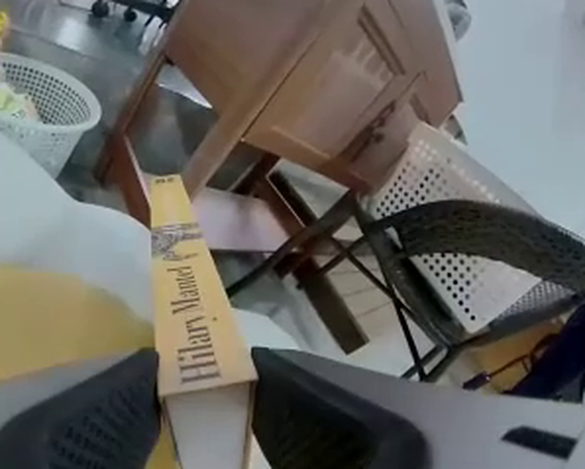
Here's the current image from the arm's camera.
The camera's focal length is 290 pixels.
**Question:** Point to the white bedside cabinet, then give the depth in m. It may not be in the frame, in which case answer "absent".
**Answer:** absent

**Question:** Give a pixel on the wooden cabinet, and its distance along the optical axis in m. It may not be in the frame, in which case answer "absent".
**Answer:** <322, 22>, 0.335 meters

**Question:** Compute the depth of the small white wastebasket at pixel <28, 110> in camera coordinates. Answer in a sentence. It may not be in the frame, in which case answer "absent".
**Answer:** The camera is 0.356 meters from the small white wastebasket at pixel <28, 110>.

